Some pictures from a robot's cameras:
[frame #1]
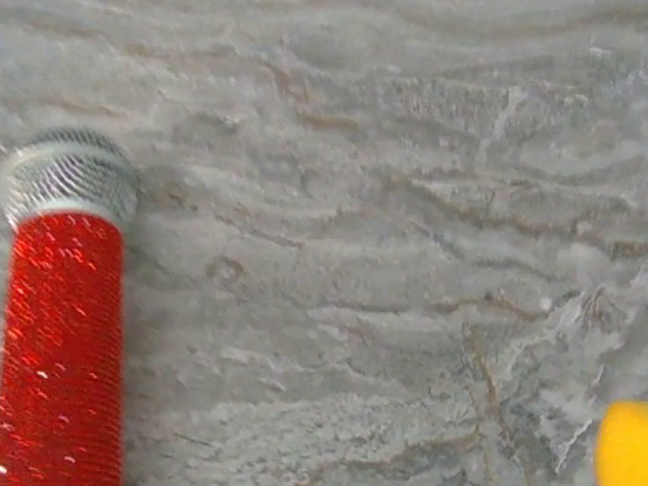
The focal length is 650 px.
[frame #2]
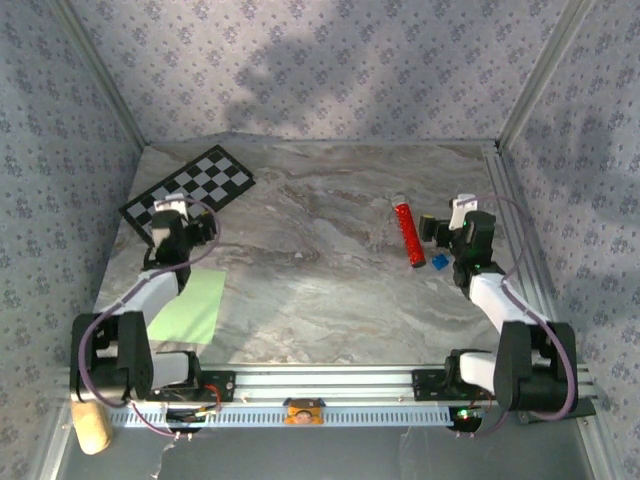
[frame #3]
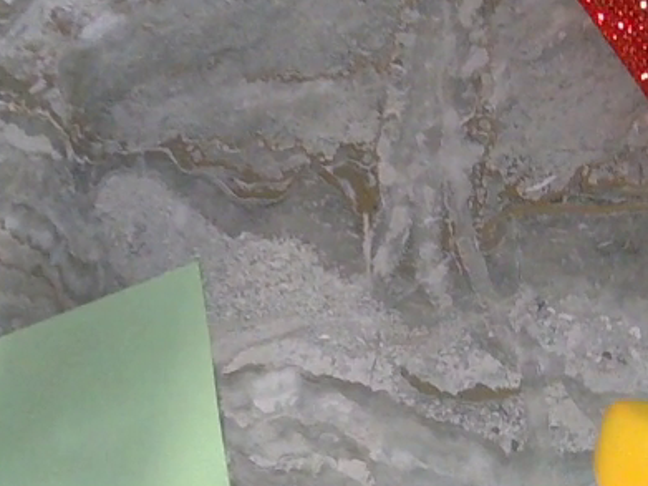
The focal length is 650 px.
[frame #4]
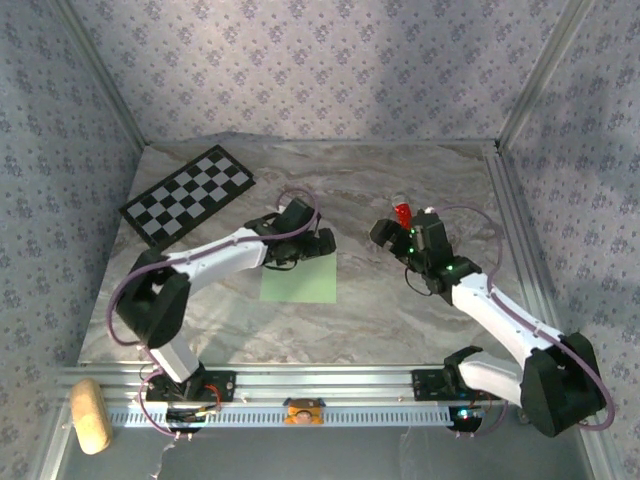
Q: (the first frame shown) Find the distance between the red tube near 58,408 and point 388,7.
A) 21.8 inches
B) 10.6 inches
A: B
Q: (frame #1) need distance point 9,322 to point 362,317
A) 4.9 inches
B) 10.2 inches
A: A
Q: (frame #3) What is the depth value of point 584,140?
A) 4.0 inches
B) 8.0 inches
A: B
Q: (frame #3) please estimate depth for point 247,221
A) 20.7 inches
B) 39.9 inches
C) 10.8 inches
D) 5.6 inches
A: C
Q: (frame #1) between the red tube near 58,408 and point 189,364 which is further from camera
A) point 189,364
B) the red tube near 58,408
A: A
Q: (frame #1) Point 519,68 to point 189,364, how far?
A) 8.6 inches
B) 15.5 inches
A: A
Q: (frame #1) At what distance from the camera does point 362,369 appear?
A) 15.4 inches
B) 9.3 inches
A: B
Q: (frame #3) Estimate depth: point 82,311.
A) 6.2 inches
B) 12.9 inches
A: B
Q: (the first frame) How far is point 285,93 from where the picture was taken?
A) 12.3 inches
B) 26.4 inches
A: A
